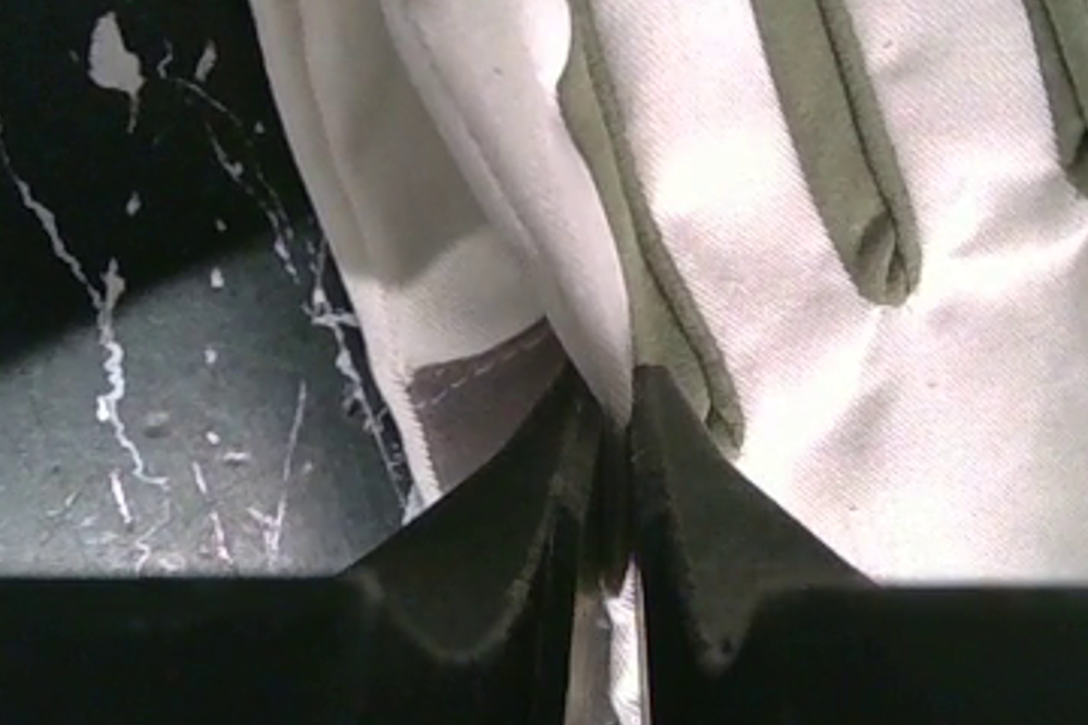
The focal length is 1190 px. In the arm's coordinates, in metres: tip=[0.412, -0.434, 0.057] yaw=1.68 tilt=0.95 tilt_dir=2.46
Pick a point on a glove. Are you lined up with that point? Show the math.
Glove: pixel (950, 46)
Where the gripper would land, going straight down: (432, 317)
Offset right in the image ≈ 0.038 m
Offset up in the image ≈ 0.041 m
Image right, in the arm's axes = (cos(yaw), sin(yaw)) = (cos(1.68), sin(1.68)) = (-0.109, 0.994)
Image up, in the arm's axes = (-sin(yaw), cos(yaw)) = (-0.994, -0.109)
Move = offset right * image right + offset up * image up = 0.038 * (-0.109, 0.994) + 0.041 * (-0.994, -0.109) = (-0.045, 0.033) m
Goal = tip + move = (0.412, -0.434) + (-0.045, 0.033) = (0.367, -0.401) m
Distance to move = sqrt((-0.045)^2 + 0.033^2) = 0.056 m
Lined up (within 0.02 m)? 0.056 >= 0.02, so no
